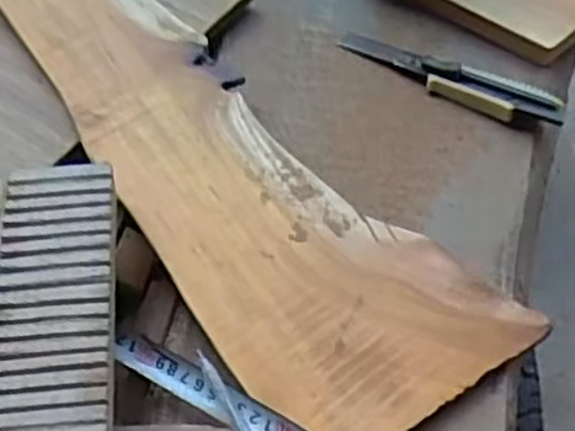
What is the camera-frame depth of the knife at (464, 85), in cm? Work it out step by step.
Edges: (338, 44), (563, 120)
True size across the view ≈ 18.5 cm
Size in pixels = sqrt((563 - 338)^2 + (120 - 44)^2) = 237 px
Focal length ≈ 820 px
Distance from the camera = focal length * true size / size in pixels = 820 * 18.5 / 237 = 64.0 cm
